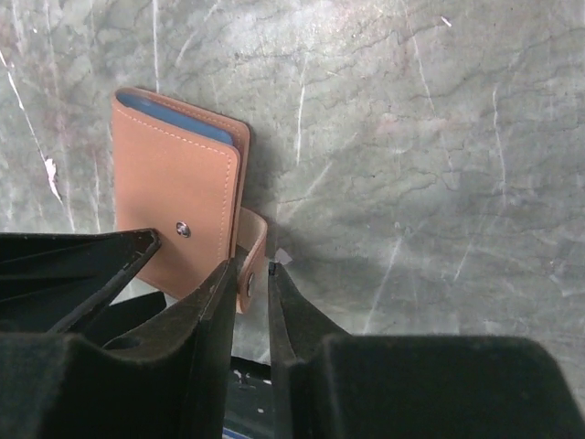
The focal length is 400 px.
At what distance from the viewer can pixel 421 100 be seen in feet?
0.446

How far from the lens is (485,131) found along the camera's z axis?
13.1 cm

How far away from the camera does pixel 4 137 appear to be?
265mm

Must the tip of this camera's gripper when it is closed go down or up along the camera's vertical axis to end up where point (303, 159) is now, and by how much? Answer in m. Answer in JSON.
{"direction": "up", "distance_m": 0.043}

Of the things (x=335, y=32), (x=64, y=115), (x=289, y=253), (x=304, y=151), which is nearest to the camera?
(x=335, y=32)

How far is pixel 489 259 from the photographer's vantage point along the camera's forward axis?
0.148 m

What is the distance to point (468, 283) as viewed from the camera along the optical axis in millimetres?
155

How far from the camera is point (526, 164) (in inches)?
5.12

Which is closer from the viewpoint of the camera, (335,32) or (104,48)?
(335,32)

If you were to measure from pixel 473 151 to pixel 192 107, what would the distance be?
0.383 ft

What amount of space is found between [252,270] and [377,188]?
6.5cm

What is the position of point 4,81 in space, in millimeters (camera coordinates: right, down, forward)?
(-184, -88, 239)

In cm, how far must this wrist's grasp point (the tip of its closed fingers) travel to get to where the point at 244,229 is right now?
4.4

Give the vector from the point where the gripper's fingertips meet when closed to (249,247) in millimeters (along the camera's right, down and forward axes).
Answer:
(-5, -5, 42)

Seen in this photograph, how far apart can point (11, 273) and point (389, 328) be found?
168mm

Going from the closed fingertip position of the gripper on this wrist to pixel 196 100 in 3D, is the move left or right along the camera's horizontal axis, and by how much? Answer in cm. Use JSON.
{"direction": "left", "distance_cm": 2.8}

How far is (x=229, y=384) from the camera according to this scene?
256 mm

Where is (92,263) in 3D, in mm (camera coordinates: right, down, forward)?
(-92, 20, 176)

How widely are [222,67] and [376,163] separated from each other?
75 mm

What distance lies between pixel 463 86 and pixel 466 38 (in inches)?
0.55

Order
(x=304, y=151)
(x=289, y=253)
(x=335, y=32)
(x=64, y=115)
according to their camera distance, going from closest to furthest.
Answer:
(x=335, y=32)
(x=304, y=151)
(x=289, y=253)
(x=64, y=115)

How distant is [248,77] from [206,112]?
0.087ft

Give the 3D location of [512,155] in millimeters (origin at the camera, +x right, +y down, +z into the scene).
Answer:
(70, -20, 131)

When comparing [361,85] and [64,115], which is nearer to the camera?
[361,85]

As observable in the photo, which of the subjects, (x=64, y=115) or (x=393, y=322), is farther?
(x=64, y=115)

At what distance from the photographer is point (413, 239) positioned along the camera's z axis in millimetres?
158

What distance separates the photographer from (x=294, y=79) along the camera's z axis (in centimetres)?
15.3
